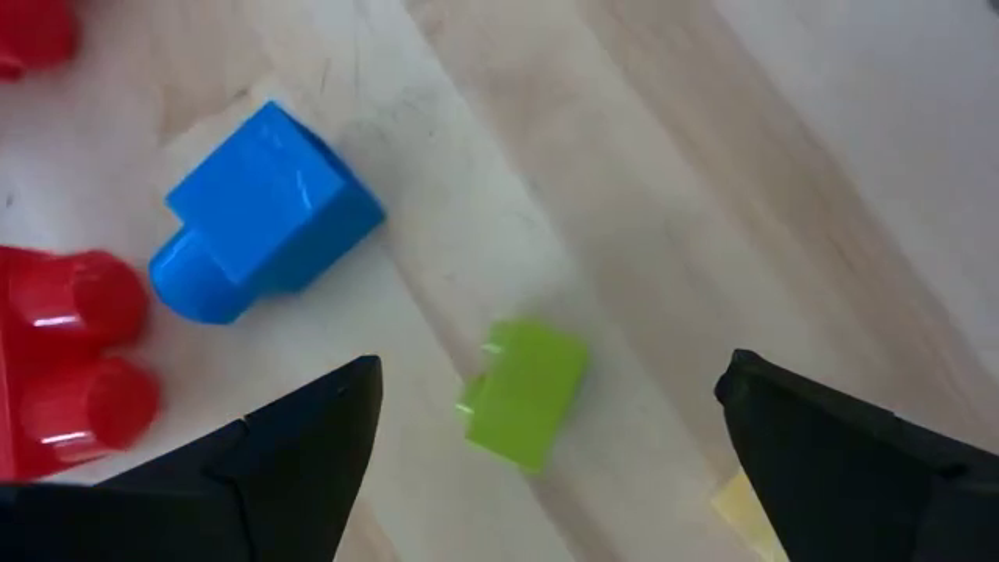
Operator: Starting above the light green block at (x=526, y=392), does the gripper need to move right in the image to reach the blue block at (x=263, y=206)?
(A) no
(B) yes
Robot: (A) no
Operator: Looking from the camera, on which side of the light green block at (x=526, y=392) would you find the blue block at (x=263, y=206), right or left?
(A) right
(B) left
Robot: (B) left
